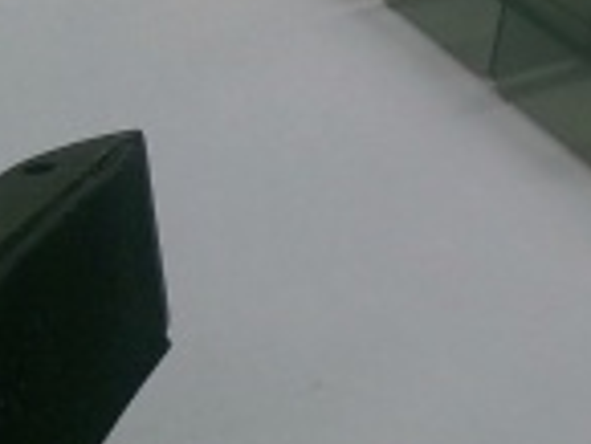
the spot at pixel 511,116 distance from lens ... 10.5 in
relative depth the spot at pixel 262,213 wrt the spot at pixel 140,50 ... -2.2 in
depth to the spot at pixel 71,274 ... 3.3 in
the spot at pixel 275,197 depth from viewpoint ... 9.2 in
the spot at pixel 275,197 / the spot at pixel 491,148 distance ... 2.6 in
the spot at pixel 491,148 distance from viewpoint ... 10.0 in
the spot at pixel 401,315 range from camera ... 8.1 in
